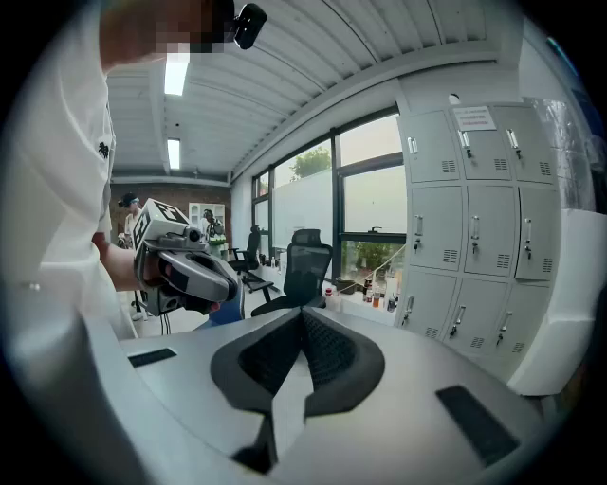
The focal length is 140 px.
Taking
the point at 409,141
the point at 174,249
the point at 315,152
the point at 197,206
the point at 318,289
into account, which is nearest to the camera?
the point at 174,249

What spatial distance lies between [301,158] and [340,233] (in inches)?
59.20

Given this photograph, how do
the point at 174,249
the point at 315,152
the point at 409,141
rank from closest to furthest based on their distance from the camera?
the point at 174,249
the point at 409,141
the point at 315,152

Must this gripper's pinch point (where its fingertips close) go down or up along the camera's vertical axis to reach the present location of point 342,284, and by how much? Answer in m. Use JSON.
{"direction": "down", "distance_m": 0.507}

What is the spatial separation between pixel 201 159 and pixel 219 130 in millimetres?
1289

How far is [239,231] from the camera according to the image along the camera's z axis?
3.811m

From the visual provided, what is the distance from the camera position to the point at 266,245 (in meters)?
3.291

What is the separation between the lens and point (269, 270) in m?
2.779

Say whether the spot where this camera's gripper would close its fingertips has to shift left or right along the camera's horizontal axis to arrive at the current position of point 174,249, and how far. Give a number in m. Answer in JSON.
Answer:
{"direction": "left", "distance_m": 0.148}

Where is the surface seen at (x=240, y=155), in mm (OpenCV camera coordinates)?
(-1444, -1915, 2873)

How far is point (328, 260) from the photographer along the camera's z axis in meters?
1.291

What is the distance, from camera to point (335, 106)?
4.468 feet

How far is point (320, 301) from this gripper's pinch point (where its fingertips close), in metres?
1.034

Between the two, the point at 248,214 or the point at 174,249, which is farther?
the point at 248,214

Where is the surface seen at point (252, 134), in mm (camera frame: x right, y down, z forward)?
(-895, -1858, 2129)

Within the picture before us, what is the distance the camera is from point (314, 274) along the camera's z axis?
1329 millimetres

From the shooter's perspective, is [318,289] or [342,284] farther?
[342,284]

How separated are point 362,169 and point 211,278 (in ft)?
5.940

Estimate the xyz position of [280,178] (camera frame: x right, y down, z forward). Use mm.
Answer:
(-479, -1250, 2804)

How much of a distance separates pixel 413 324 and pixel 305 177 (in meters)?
2.288

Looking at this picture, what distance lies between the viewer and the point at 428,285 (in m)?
0.606

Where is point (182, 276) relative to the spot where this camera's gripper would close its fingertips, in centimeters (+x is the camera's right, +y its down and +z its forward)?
(-11.1, -1.7, 0.8)

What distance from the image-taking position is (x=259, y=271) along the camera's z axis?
3.117 metres

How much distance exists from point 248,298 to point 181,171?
3.688 meters

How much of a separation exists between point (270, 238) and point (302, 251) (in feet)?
5.944

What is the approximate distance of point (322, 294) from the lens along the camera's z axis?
1.591 metres

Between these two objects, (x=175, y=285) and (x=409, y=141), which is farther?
(x=409, y=141)
